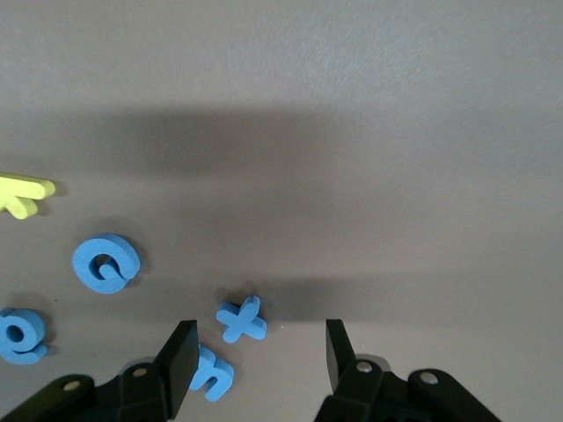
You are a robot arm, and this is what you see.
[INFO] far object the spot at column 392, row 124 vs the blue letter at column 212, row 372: The blue letter at column 212, row 372
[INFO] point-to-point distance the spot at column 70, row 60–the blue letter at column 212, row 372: 17.8 centimetres
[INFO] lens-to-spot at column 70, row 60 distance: 15.4 centimetres
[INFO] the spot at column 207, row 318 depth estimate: 19.5 centimetres
